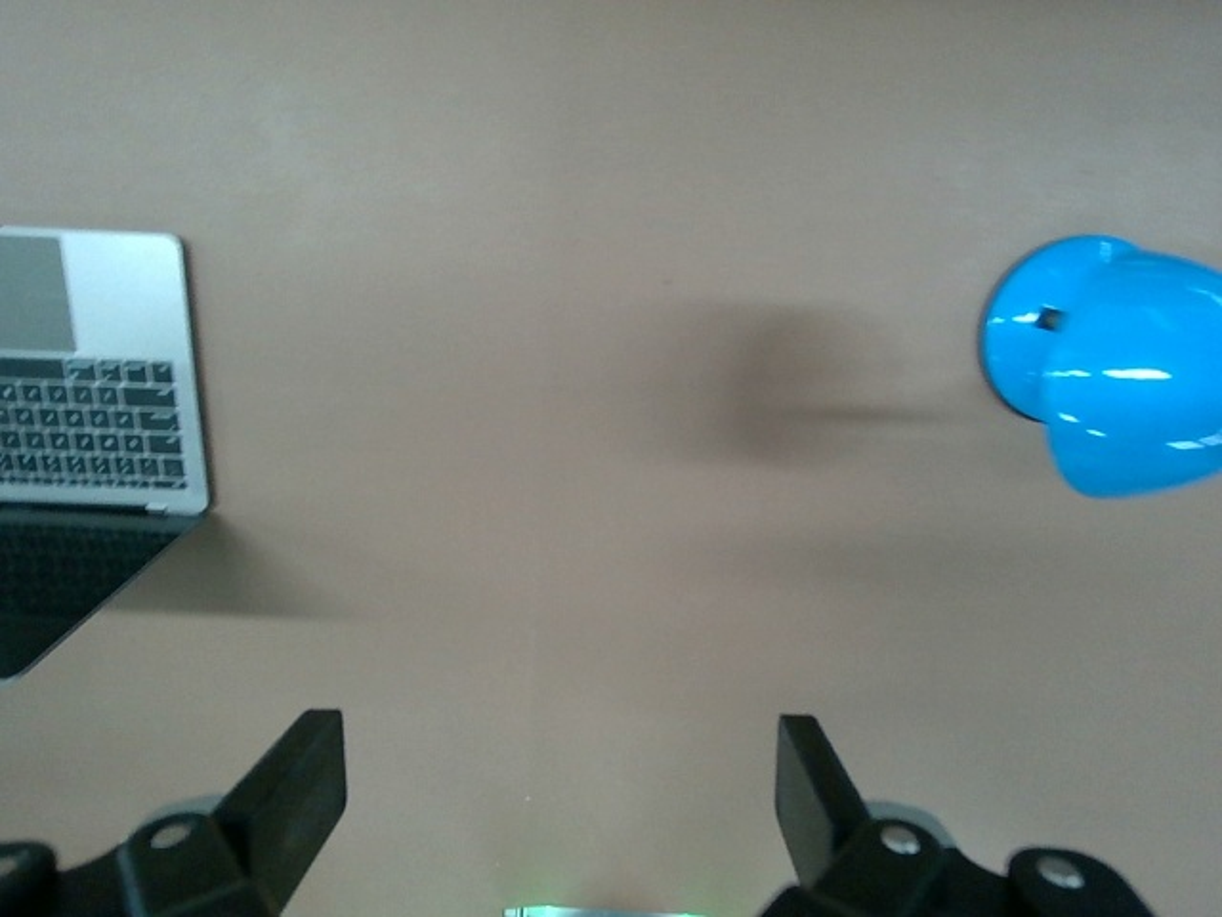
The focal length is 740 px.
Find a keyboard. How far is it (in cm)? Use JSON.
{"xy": [83, 421], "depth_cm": 56.3}
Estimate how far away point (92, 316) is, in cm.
54.2
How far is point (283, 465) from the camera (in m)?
0.581
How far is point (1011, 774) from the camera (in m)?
0.658
